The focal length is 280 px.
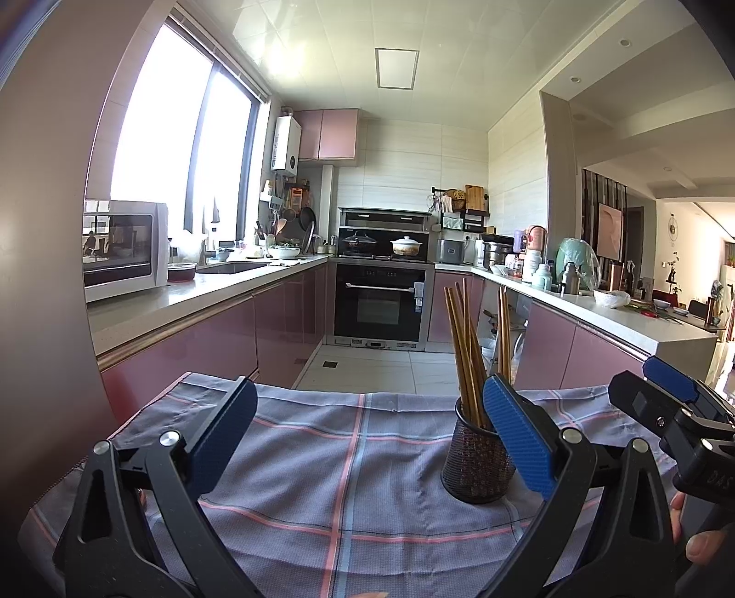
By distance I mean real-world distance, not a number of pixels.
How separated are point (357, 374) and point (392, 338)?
584 millimetres

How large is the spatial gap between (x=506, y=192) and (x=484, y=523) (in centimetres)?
255.9

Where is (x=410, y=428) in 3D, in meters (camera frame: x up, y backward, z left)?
(-0.174, -0.347, -0.054)

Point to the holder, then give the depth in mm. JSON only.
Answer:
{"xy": [476, 465], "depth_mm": 219}

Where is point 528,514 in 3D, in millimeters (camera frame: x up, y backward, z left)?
(-217, -186, -159)

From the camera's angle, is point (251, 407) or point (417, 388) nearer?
point (251, 407)

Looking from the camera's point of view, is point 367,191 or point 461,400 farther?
point 367,191

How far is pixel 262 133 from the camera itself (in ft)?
6.475

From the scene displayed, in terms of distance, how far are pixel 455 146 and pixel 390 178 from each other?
0.800 metres

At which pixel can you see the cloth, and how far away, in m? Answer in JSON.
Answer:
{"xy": [322, 460], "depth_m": 0.275}

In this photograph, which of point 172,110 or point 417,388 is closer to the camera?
point 172,110

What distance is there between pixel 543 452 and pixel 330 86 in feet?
8.588

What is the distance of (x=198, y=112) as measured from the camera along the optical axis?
122.9cm

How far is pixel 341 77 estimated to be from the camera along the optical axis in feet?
5.755

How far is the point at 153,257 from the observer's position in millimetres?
610

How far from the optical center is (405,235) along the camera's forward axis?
2.658m

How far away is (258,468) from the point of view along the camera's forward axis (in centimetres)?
24.4

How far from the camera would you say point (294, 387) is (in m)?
1.665

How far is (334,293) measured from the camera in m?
2.404
